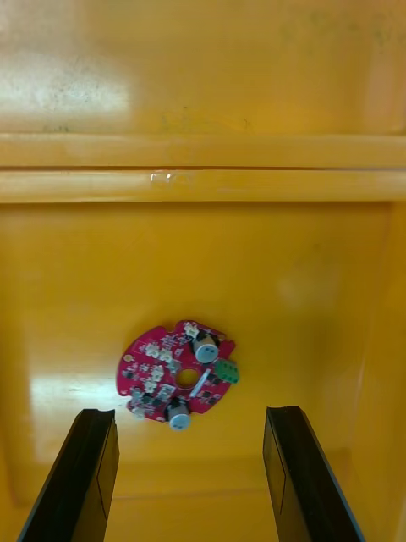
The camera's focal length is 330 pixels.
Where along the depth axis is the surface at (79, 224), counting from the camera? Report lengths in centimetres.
22.4 cm.
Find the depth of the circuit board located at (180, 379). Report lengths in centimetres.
25.9 cm.
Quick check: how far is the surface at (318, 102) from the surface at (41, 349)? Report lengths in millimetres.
260 mm.
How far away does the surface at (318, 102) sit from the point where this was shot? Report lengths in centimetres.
21.2 cm.
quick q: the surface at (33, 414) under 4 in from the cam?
No.
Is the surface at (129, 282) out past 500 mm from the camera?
No.
